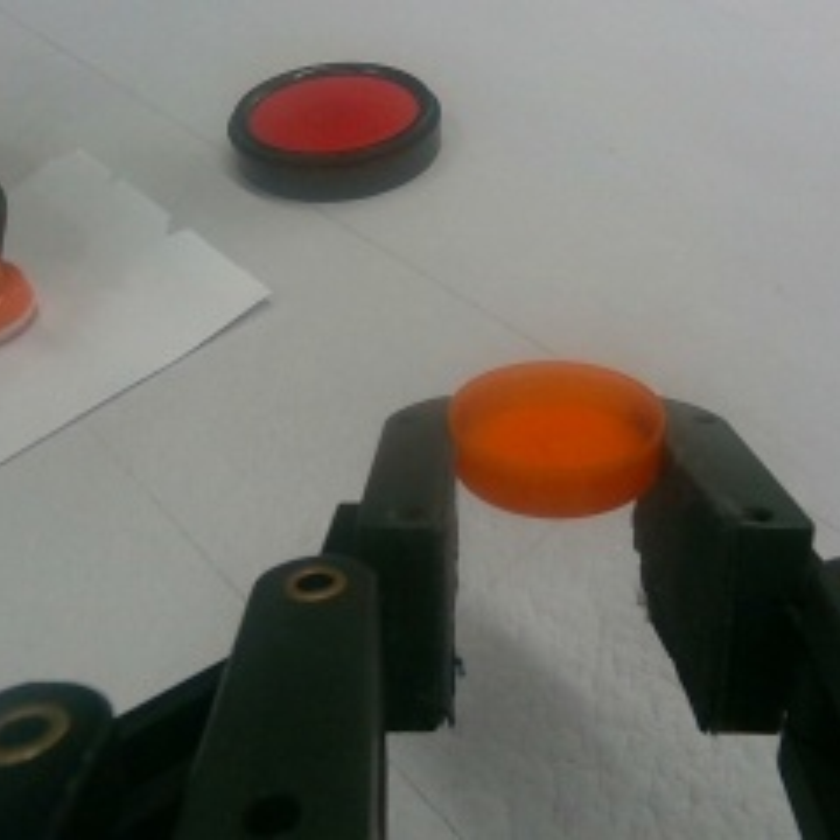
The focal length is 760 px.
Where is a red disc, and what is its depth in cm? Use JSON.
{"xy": [327, 113], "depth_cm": 24.8}
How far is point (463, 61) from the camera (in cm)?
29.8
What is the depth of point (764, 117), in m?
0.27
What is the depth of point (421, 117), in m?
0.24
